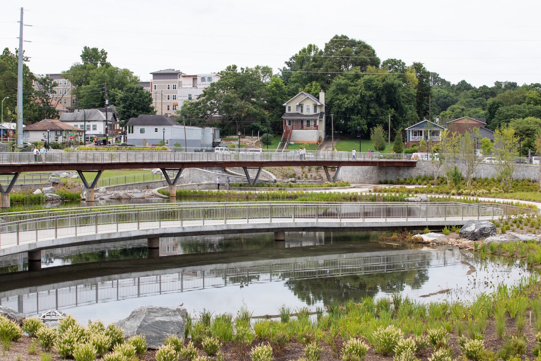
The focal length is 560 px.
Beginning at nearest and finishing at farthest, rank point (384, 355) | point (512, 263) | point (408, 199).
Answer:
point (384, 355) < point (512, 263) < point (408, 199)

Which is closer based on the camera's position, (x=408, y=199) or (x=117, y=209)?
(x=117, y=209)

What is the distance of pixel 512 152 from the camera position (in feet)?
173

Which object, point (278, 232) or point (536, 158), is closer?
point (278, 232)

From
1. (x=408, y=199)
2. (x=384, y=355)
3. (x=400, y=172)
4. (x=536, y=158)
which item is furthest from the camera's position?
(x=400, y=172)

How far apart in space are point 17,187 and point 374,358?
4860cm

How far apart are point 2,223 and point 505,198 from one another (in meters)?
37.7

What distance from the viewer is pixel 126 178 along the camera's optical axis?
2414 inches

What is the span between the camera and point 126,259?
28.1 m

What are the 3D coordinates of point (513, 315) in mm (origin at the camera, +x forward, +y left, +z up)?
(15633, -6746, -3737)

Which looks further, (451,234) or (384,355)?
(451,234)

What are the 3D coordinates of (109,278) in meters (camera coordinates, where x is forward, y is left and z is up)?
(24.44, 6.98, -4.24)

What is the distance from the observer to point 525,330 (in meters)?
14.8

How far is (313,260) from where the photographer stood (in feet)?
93.0

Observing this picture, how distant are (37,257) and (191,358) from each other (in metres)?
15.9

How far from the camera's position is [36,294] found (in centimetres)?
2133

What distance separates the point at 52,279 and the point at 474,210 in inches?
975

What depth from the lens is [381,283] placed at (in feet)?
77.4

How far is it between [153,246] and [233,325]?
15050 mm

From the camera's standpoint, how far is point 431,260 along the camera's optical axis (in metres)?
27.7

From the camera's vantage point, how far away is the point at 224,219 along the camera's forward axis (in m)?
30.4

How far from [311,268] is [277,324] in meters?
11.5

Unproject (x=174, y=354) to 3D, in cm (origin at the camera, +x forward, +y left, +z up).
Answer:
(1245, 213, -385)
